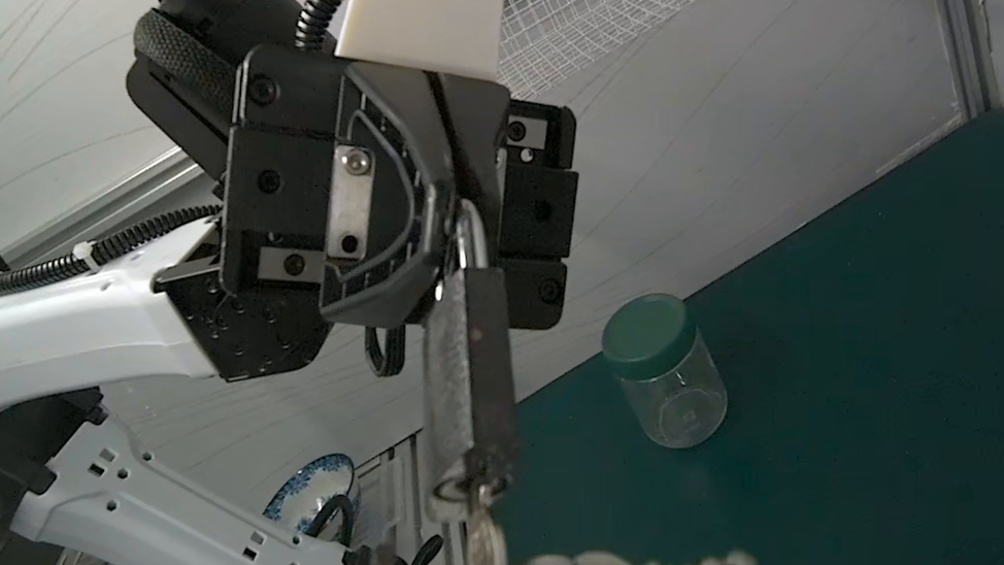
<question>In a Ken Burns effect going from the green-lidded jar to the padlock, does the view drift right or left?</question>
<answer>left</answer>
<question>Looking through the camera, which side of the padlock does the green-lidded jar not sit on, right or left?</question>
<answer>left</answer>
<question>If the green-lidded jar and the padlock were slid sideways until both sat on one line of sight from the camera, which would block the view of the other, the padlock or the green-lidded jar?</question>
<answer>the padlock</answer>
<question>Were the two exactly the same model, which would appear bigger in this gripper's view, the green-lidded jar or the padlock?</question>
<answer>the padlock</answer>
